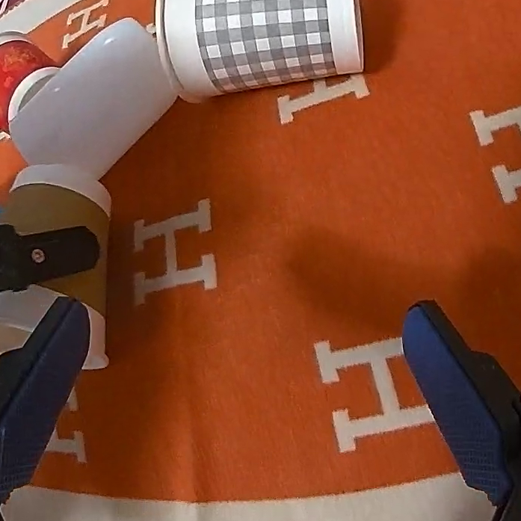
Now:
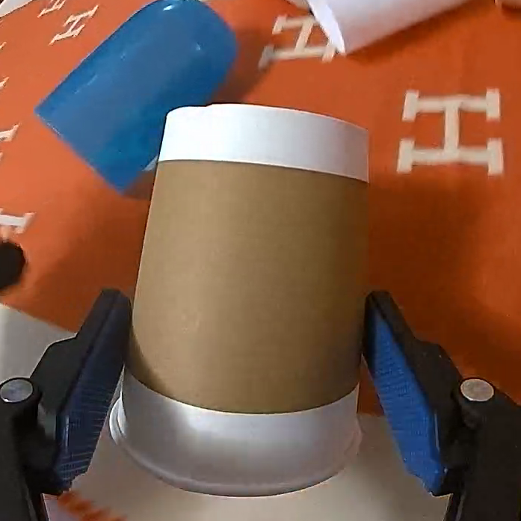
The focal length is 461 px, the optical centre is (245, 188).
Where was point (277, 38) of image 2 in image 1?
hidden
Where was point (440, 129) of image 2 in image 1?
[163, 255]
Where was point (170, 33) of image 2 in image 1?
out of view
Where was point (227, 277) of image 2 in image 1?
out of view
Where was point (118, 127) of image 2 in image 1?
out of view
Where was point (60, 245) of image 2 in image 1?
out of view
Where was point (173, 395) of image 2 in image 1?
out of view
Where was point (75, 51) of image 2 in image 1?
out of view
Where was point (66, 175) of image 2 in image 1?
out of view
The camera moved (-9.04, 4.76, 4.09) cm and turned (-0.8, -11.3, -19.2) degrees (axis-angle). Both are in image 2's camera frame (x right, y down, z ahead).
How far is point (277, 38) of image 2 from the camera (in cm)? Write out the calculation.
Match in image 1: hidden, so can't triangulate
Depth by eye: about 26.7 cm
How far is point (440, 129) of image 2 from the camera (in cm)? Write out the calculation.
Match in image 1: (163, 255)
Lens distortion: too large to triangulate
Depth by eye: about 18.7 cm
